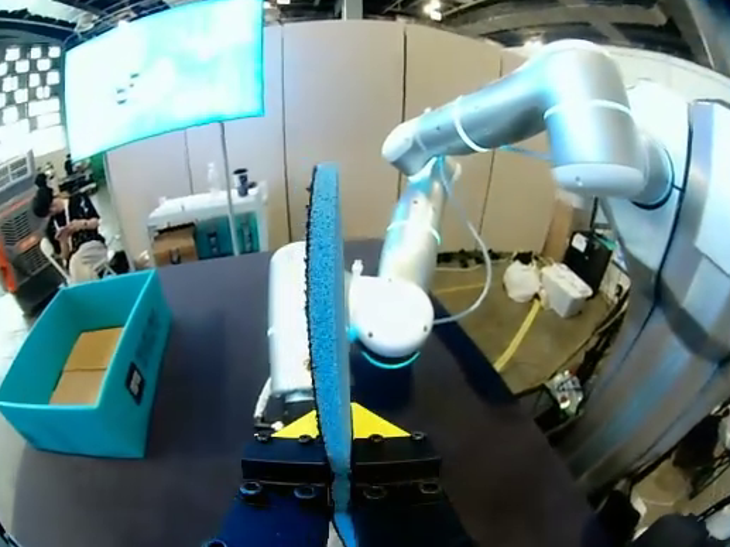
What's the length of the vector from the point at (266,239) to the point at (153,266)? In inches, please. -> Approximately 30 inches.
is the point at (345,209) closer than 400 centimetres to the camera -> yes
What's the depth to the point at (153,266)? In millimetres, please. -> It's about 1535 millimetres away.
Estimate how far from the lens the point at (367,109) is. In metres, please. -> 1.80 metres, roughly.
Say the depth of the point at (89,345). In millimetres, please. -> 468 millimetres.
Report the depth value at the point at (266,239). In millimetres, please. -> Approximately 1782 millimetres.
